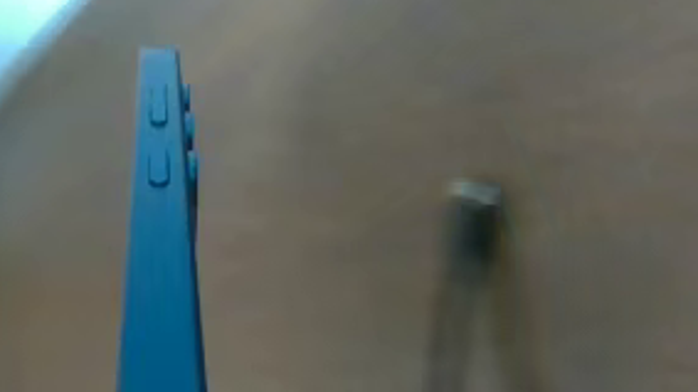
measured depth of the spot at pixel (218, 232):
36.3 cm.
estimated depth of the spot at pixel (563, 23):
25.6 cm.
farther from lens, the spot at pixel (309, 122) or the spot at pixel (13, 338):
The spot at pixel (13, 338).
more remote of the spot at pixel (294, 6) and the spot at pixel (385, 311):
The spot at pixel (294, 6).
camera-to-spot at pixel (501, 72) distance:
26.8 cm.
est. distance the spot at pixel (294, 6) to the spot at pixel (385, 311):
14.8 cm.
